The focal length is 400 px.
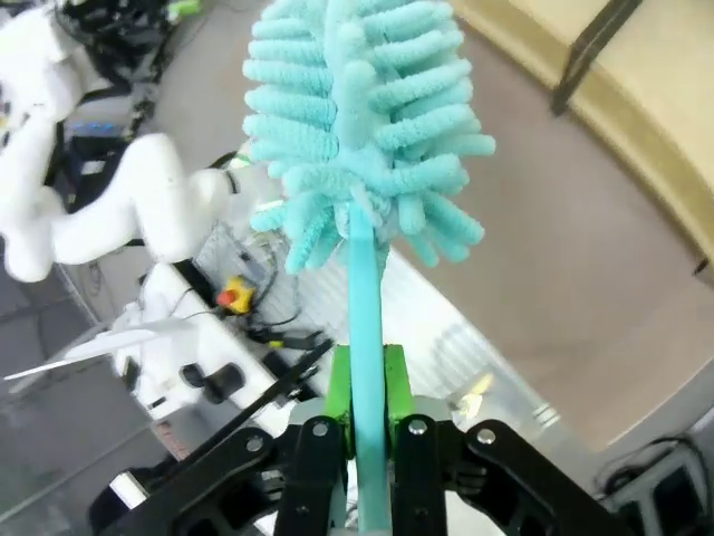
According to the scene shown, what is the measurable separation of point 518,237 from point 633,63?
0.422 m

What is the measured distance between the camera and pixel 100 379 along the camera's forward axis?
2558 millimetres

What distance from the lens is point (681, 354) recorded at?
1.934 ft

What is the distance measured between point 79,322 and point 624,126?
11.726ft

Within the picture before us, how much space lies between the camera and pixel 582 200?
62.2 cm

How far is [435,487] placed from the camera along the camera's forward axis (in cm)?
8.1

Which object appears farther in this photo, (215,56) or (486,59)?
(215,56)

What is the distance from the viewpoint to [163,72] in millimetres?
1960

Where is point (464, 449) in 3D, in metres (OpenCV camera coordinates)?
(0.028, 0.045, 0.095)

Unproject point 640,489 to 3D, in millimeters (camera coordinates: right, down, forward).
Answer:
(1267, 952, 1295)

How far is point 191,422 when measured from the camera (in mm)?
1099

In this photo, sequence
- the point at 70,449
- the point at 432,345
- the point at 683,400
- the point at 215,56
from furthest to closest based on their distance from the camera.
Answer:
the point at 70,449, the point at 215,56, the point at 683,400, the point at 432,345

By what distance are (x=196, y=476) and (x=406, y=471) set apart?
0.051m

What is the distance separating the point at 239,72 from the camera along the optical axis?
815 millimetres

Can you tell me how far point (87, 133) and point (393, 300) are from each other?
206.9 centimetres

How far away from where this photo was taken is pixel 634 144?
0.439m

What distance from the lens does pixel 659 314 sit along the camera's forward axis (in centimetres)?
59.9

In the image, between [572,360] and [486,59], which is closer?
[486,59]

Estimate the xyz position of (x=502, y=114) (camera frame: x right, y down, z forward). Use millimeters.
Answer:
(258, -284, 643)

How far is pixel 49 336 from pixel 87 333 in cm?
33.7

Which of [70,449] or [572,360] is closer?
[572,360]

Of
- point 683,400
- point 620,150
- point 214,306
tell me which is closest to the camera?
point 620,150

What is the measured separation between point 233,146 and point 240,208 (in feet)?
3.746
